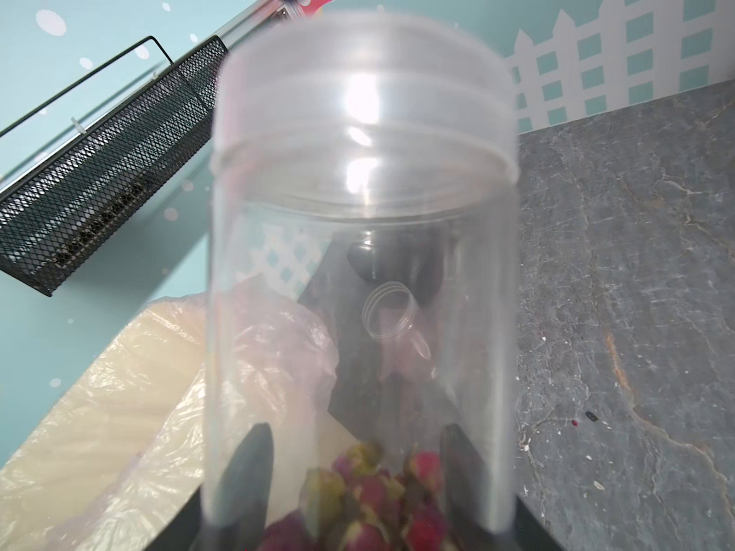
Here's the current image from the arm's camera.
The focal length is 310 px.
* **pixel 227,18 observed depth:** 23.6 inches
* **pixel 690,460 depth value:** 9.7 inches
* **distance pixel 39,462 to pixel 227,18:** 28.6 inches
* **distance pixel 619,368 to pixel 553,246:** 6.6 inches
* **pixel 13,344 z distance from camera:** 15.8 inches
